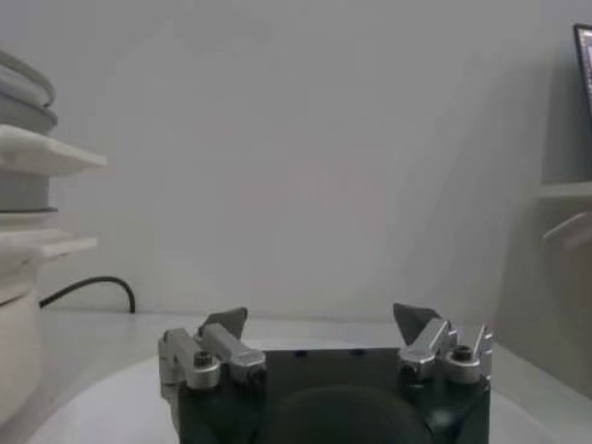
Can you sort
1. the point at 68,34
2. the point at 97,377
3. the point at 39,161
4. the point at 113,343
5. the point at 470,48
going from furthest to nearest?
the point at 470,48 > the point at 68,34 > the point at 113,343 > the point at 97,377 > the point at 39,161

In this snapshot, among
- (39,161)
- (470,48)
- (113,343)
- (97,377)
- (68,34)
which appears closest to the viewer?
(39,161)

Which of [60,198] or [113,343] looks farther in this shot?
[60,198]

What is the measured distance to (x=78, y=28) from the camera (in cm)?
53.7

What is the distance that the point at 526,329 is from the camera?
2.230ft

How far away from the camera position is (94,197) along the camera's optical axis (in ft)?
1.858

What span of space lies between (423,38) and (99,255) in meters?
0.588

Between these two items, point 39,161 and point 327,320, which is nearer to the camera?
point 39,161

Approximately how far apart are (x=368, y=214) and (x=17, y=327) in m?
0.474

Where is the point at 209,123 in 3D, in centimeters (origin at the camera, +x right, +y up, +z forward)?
(-12.4, 14.1, 57.8)

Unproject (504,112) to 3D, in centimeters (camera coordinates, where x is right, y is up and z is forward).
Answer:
(34.8, 18.1, 64.8)

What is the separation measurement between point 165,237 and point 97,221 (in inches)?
3.76

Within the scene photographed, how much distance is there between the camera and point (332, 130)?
607mm

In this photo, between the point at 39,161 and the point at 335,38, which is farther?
the point at 335,38

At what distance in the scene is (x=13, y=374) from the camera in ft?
0.874

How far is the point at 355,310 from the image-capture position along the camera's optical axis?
0.631 meters

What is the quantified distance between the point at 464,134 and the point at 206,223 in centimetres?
43.6

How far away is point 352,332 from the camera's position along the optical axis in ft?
1.814

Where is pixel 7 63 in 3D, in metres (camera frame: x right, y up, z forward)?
(-0.169, 0.093, 0.240)

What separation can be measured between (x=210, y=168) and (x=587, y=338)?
73.1 centimetres

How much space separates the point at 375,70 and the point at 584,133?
39.4 cm

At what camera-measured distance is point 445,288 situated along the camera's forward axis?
653 millimetres

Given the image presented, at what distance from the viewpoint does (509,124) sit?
0.651m
